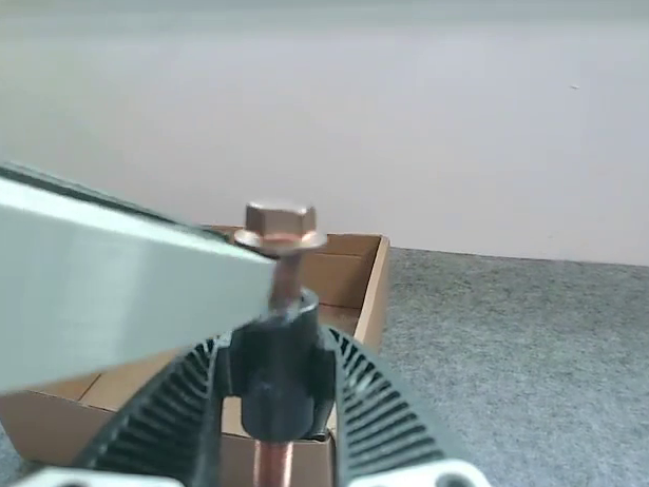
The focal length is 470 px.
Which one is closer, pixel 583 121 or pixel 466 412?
pixel 466 412

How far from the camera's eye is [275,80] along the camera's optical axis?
42.3 centimetres

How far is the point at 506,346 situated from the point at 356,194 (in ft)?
0.650

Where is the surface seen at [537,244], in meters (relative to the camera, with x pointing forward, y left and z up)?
(0.428, -0.193, 0.000)

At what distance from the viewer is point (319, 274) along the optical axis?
386 mm

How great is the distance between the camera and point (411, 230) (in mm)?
457

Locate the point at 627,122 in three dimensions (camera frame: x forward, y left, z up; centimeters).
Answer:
(36.3, -23.3, 9.3)

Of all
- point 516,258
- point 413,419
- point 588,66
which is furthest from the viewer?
point 516,258

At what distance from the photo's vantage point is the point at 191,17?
0.415m

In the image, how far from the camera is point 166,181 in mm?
509

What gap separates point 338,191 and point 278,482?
356 mm

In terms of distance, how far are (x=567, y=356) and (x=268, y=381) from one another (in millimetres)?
276

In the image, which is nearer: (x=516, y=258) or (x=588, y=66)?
(x=588, y=66)

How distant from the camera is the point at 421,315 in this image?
36.6 centimetres

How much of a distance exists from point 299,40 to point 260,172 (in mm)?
130

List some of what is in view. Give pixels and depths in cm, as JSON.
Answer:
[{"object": "black sleeve", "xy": [277, 364], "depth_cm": 10.7}, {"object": "pale wall", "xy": [464, 120], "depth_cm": 39.6}]

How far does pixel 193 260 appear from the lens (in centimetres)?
7.2

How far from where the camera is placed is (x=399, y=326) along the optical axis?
0.357 metres
